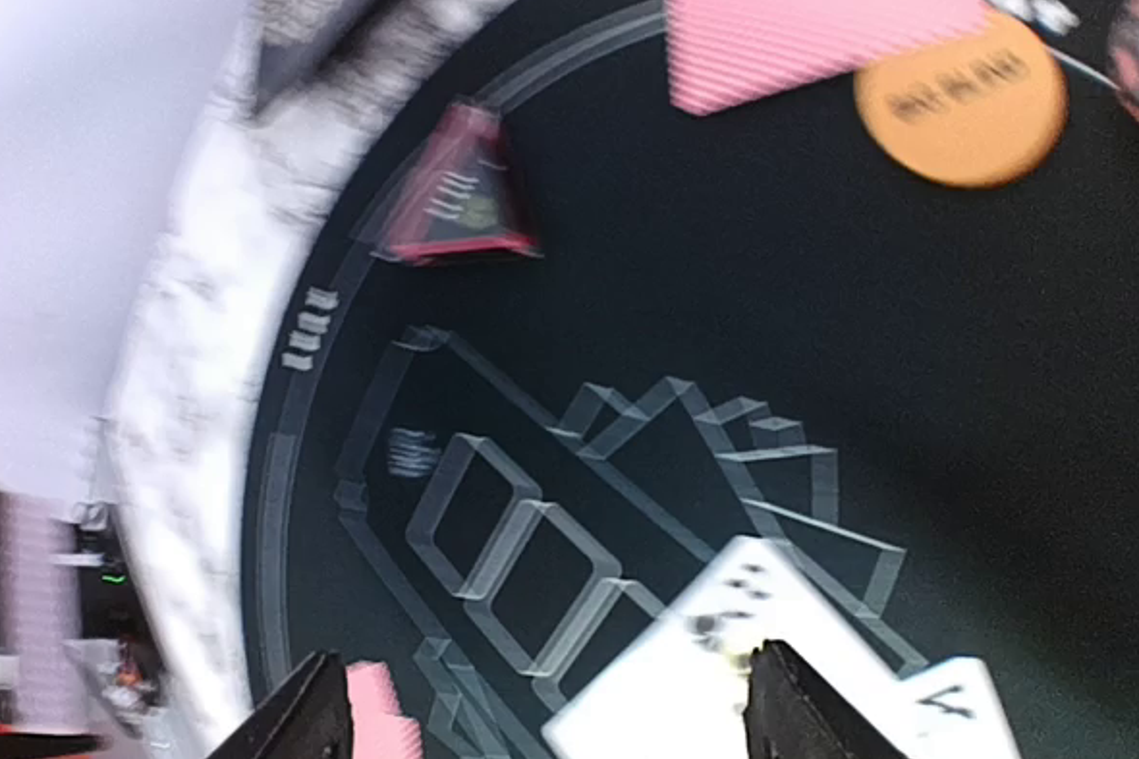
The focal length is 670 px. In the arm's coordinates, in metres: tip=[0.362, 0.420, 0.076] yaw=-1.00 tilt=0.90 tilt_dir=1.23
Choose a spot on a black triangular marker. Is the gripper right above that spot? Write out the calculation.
Black triangular marker: at (458, 209)
Where the gripper would land: (727, 611)
Gap right in the picture ≈ -0.088 m
Gap up in the picture ≈ 0.126 m
Picture right, in the arm's axes = (cos(yaw), sin(yaw)) = (cos(-1.00), sin(-1.00)) = (0.540, -0.841)
Picture up, in the arm's axes = (-sin(yaw), cos(yaw)) = (0.841, 0.540)
Move = gap right × picture right + gap up × picture up = -0.088 × (0.540, -0.841) + 0.126 × (0.841, 0.540) = (0.058, 0.142) m
Target = tip + move = (0.362, 0.420) + (0.058, 0.142) = (0.420, 0.562) m
Length of the move = √(0.058² + 0.142²) = 0.153 m
Lined up (within 0.02 m)? 0.153 ≥ 0.02, so no
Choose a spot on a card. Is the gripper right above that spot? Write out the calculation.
Card: at (970, 750)
Where the gripper would land: (727, 611)
Gap right in the picture ≈ 0.060 m
Gap up in the picture ≈ -0.032 m
Picture right, in the arm's axes = (cos(yaw), sin(yaw)) = (cos(-1.00), sin(-1.00)) = (0.540, -0.841)
Picture up, in the arm's axes = (-sin(yaw), cos(yaw)) = (0.841, 0.540)
Move = gap right × picture right + gap up × picture up = 0.060 × (0.540, -0.841) + (-0.032) × (0.841, 0.540) = (0.005, -0.068) m
Target = tip + move = (0.362, 0.420) + (0.005, -0.068) = (0.367, 0.352) m
Length of the move = √(0.005² + (-0.068)²) = 0.068 m
Lined up (within 0.02 m)? 0.068 ≥ 0.02, so no
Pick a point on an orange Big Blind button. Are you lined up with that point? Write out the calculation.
Orange Big Blind button: at (970, 111)
Where the gripper would land: (727, 611)
Gap right in the picture ≈ 0.073 m
Gap up in the picture ≈ 0.110 m
Picture right, in the arm's axes = (cos(yaw), sin(yaw)) = (cos(-1.00), sin(-1.00)) = (0.540, -0.841)
Picture up, in the arm's axes = (-sin(yaw), cos(yaw)) = (0.841, 0.540)
Move = gap right × picture right + gap up × picture up = 0.073 × (0.540, -0.841) + 0.110 × (0.841, 0.540) = (0.132, -0.002) m
Target = tip + move = (0.362, 0.420) + (0.132, -0.002) = (0.494, 0.418) m
Length of the move = √(0.132² + (-0.002)²) = 0.132 m
Lined up (within 0.02 m)? 0.132 ≥ 0.02, so no
